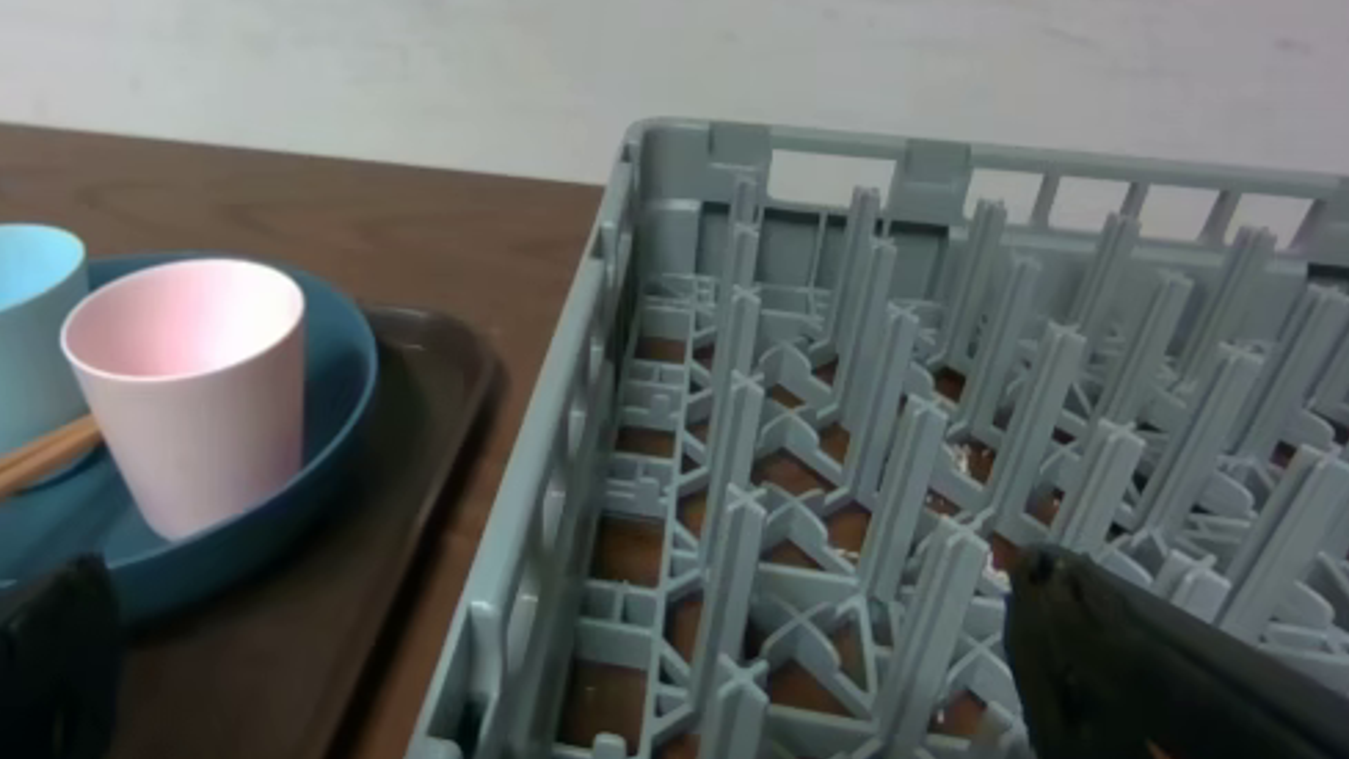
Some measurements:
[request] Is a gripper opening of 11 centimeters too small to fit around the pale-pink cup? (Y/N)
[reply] N.
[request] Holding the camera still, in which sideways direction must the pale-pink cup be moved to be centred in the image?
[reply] right
